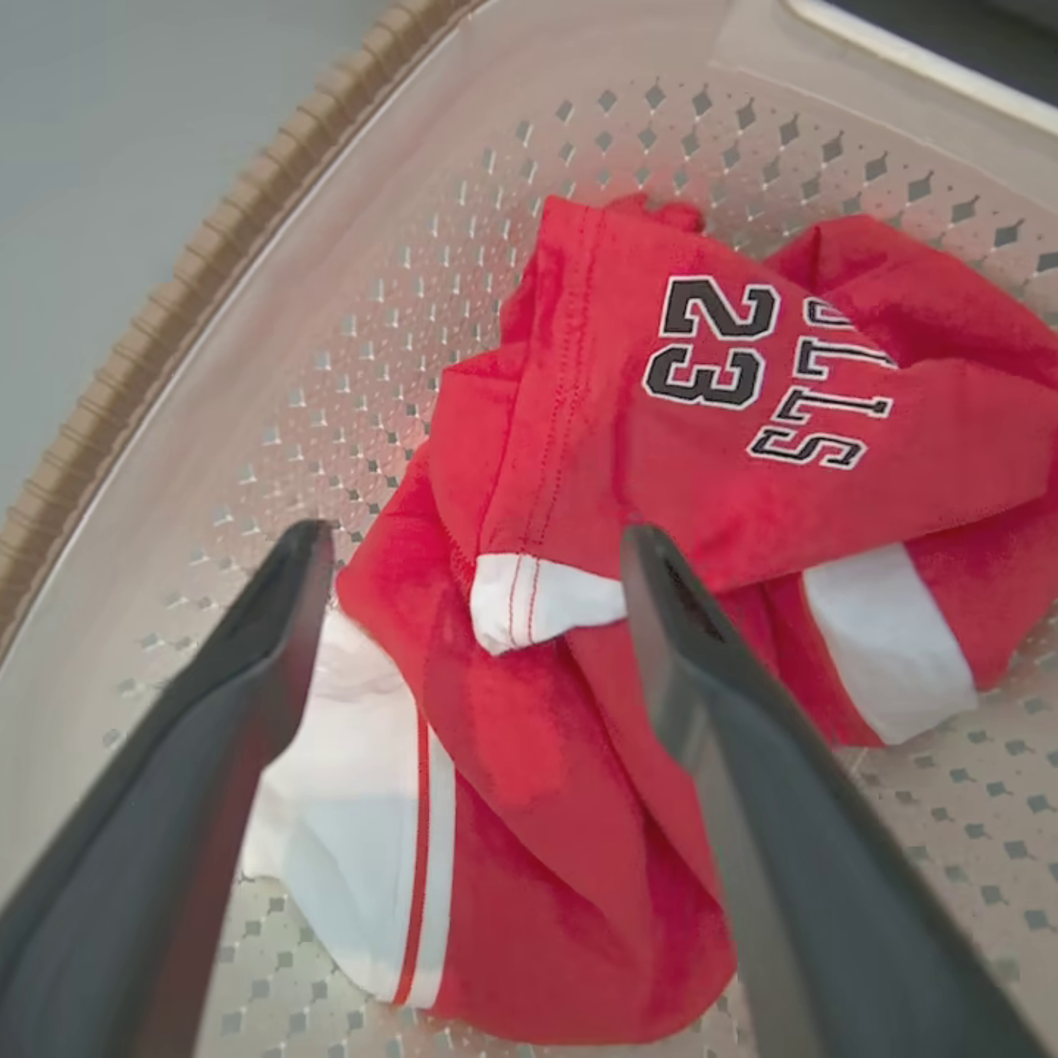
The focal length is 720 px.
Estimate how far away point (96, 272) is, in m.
0.332
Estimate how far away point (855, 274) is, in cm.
20.4
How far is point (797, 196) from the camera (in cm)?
21.4
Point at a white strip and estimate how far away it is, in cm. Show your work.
Pixel: (902, 666)
Endpoints: (835, 665), (941, 614)
Apparent span = √((941 - 835)² + (665 - 614)²) = 118 px
Real span ≈ 3.2 cm
Distance = focal length × real span / apparent span = 720 × 3.2 / 118 = 19.5 cm
